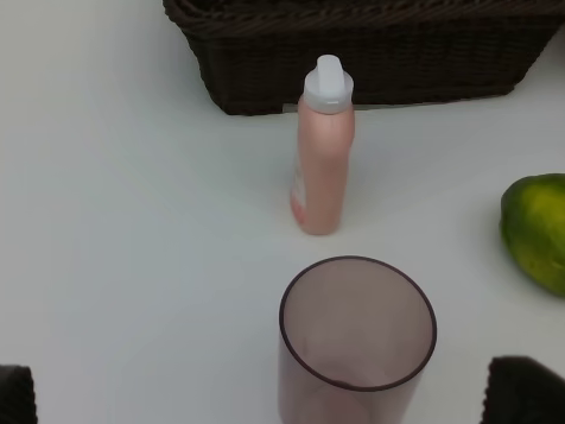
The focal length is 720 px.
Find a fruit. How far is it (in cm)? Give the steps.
Location: (556, 225)
Endpoints: (556, 173), (556, 293)
Size in pixels = 293 - 173 = 120 px
True size ≈ 7.2 cm
Depth = focal length · true size / size in pixels = 720 · 7.2 / 120 = 43.2 cm
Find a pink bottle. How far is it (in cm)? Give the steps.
Location: (325, 109)
Endpoints: (298, 143), (350, 147)
Size in pixels = √((350 - 298)² + (147 - 143)²) = 52 px
True size ≈ 3.1 cm
Depth = focal length · true size / size in pixels = 720 · 3.1 / 52 = 42.9 cm
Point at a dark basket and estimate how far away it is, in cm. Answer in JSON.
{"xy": [435, 8], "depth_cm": 46.6}
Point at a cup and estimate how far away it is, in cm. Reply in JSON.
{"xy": [357, 322], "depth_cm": 36.9}
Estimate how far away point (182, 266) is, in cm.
45.4
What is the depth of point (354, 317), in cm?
36.7
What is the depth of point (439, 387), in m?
0.40
